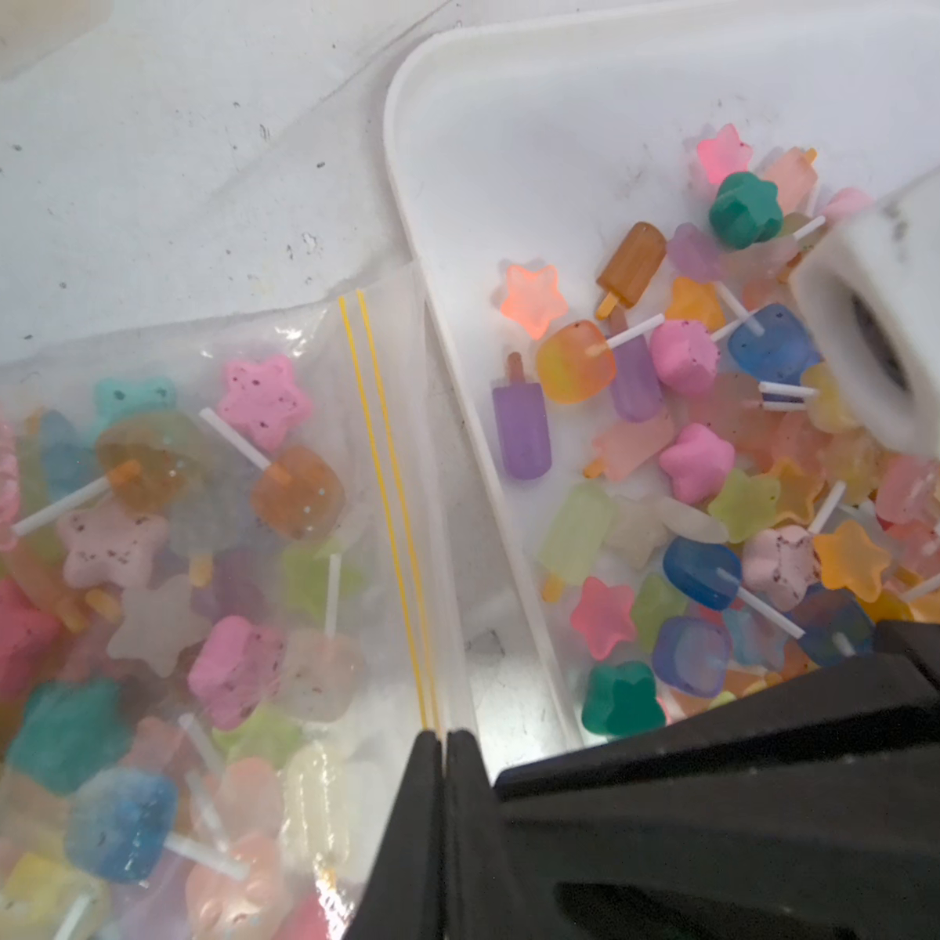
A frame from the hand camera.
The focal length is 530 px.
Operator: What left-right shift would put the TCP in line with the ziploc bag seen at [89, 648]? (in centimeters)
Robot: 8.1 centimeters left.
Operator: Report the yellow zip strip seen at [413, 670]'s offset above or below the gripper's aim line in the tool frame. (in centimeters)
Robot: 2.7 centimeters down.
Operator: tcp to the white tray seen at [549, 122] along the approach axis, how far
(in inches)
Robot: ~5.5 inches.
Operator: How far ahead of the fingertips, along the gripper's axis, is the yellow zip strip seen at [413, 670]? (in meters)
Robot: ~0.045 meters.
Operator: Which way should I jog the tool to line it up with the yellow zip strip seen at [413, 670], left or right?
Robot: Left.
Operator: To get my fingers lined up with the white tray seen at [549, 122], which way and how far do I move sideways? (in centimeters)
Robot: 3.2 centimeters right.
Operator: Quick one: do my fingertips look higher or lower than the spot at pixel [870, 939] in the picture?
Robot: Higher.
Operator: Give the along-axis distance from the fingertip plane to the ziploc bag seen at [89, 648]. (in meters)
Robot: ~0.025 meters.
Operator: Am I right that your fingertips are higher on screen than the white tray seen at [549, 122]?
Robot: No.
